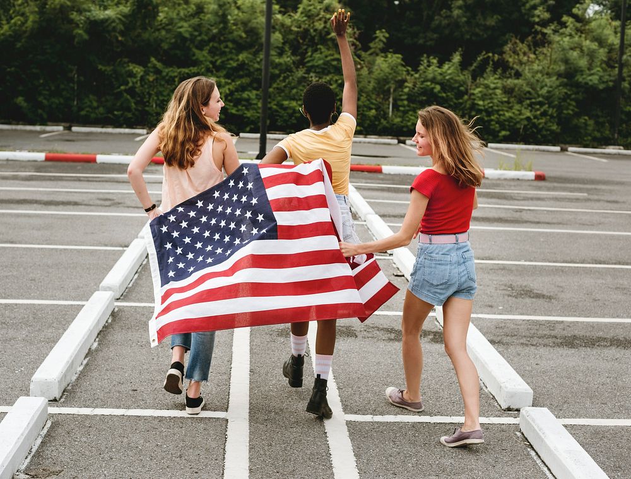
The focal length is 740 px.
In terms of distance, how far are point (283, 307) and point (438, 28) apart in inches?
1324

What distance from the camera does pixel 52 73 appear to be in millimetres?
25609

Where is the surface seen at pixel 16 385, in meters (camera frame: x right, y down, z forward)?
(-1.97, 0.96, 4.89)

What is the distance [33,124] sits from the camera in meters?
25.7

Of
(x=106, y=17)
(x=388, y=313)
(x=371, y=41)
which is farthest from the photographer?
(x=371, y=41)

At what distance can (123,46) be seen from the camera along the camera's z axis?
26000 millimetres

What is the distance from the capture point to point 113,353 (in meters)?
5.52

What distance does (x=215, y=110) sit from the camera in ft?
14.7

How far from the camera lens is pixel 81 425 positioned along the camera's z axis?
4305 millimetres

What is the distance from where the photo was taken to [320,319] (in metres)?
4.20

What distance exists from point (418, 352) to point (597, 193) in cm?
1251

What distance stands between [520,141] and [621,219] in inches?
637

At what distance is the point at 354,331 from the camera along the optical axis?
6348 millimetres

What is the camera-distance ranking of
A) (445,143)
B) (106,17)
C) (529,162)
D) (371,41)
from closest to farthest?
1. (445,143)
2. (529,162)
3. (106,17)
4. (371,41)

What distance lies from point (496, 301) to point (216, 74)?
2011 cm

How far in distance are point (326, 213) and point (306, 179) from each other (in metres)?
0.23

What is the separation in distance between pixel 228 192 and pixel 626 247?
7.65 m

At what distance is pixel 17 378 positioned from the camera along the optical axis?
500 cm

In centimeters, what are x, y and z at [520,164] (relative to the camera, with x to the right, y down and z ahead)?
(528, -193, 1914)

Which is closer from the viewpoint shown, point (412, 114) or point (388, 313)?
point (388, 313)

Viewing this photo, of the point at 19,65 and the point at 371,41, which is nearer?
the point at 19,65

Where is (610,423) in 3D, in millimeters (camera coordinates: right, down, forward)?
(1857, 1160, 4688)

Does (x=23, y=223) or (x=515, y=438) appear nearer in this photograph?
(x=515, y=438)
